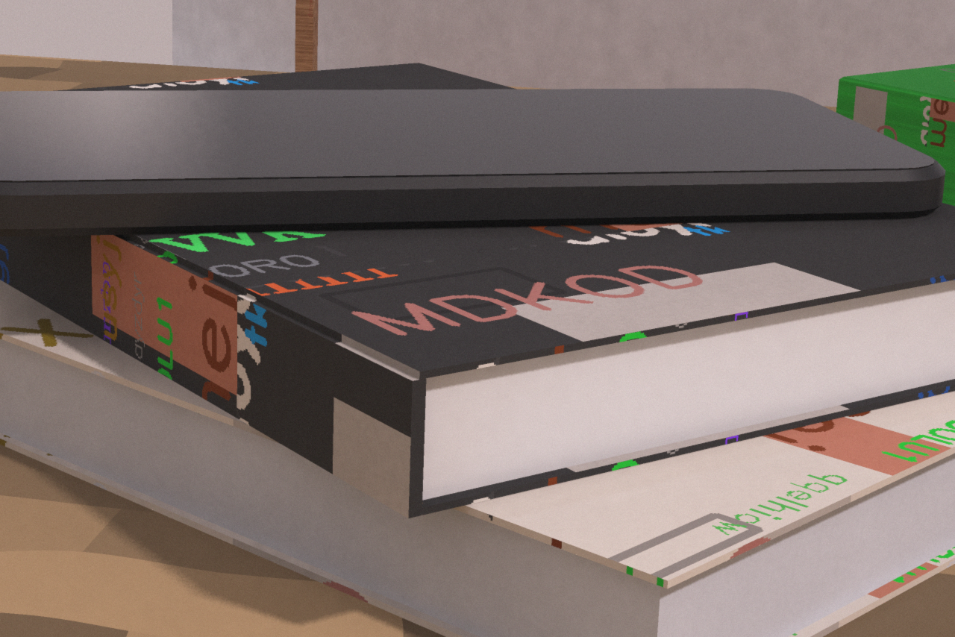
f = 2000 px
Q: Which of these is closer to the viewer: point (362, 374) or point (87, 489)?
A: point (362, 374)
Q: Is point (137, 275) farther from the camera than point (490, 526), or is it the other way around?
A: point (137, 275)
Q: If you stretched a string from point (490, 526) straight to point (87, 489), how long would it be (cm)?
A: around 7.8 cm
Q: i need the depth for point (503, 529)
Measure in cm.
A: around 24.4 cm
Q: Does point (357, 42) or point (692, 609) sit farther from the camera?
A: point (357, 42)
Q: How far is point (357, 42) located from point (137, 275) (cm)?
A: around 486.1 cm
